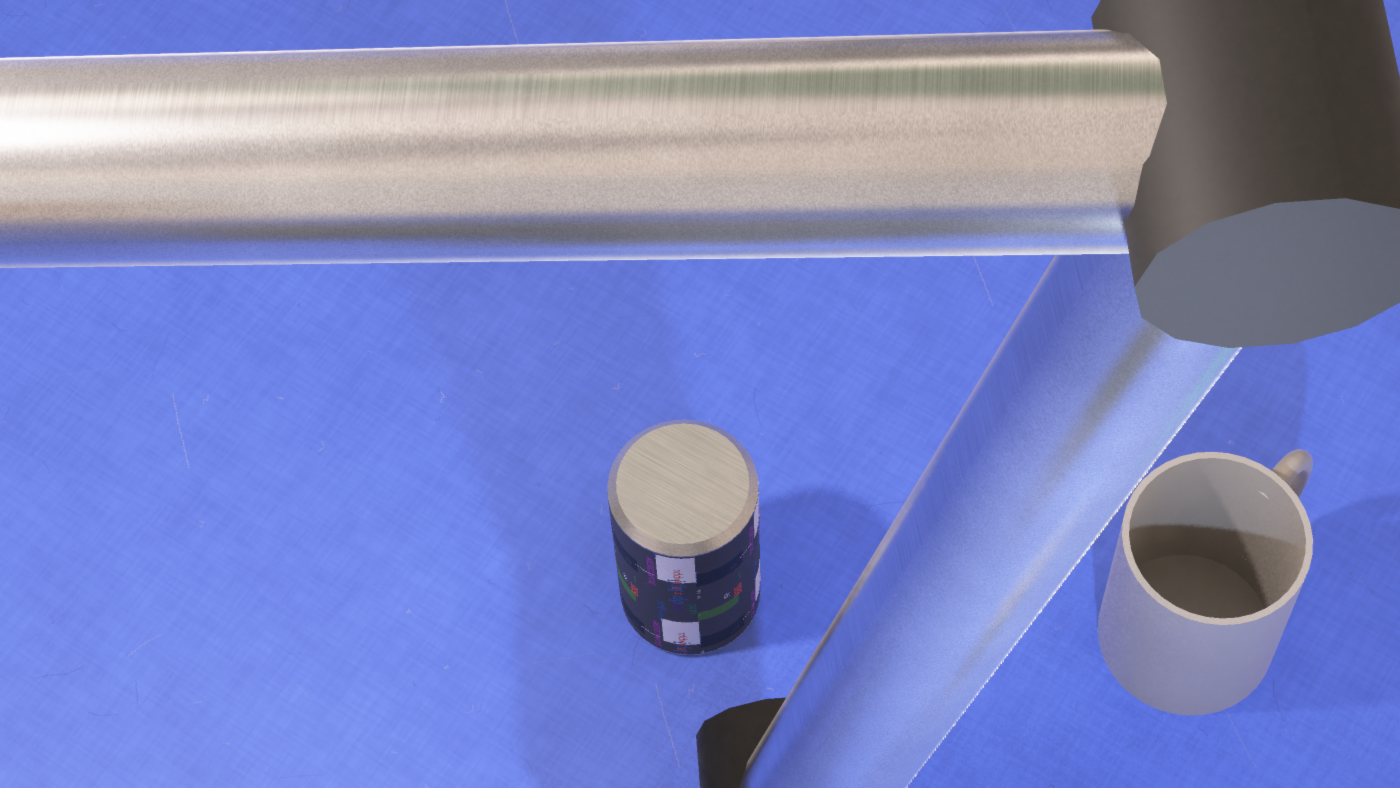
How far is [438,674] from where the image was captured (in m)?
1.343

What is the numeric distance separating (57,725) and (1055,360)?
0.699 meters

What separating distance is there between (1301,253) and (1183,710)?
664 millimetres

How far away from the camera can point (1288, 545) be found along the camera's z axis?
4.194ft

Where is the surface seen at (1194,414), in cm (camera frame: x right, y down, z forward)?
(24.0, 1.0, 139.5)

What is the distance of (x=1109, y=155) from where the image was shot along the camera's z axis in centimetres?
69.2

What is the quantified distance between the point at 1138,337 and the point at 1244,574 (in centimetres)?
61.9

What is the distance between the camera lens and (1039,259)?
4.712 ft

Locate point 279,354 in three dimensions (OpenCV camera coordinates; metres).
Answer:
(-0.208, -0.020, 1.423)

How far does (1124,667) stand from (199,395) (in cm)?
46.8

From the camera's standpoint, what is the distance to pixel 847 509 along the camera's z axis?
1376 millimetres

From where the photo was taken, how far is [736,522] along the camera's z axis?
1242mm

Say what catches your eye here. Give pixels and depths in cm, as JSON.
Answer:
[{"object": "can", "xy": [686, 535], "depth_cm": 123.9}]

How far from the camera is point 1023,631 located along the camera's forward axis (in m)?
0.937

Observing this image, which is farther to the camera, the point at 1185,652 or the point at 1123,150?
the point at 1185,652

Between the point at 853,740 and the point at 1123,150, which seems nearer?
the point at 1123,150

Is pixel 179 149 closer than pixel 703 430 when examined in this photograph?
Yes

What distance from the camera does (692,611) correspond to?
1293 millimetres
